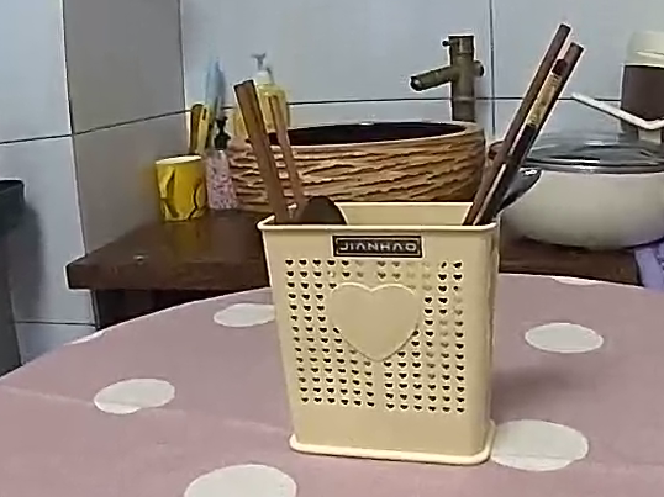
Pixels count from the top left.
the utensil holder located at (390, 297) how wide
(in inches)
5.3

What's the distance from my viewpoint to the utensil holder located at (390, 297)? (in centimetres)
45.0

